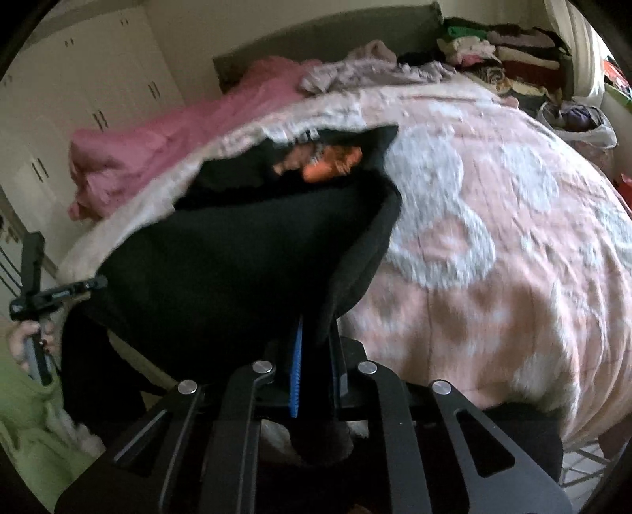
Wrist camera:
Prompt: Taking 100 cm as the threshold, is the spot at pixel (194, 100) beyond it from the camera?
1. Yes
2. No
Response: 1

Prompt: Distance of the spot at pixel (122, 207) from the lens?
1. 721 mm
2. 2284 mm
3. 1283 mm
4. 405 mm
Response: 1

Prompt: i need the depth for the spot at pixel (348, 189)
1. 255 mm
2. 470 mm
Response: 1

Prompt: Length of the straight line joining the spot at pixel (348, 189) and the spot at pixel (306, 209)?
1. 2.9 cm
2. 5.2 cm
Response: 2

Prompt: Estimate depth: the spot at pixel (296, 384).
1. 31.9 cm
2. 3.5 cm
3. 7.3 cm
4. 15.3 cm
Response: 3

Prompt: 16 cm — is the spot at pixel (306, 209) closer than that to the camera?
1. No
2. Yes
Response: 1

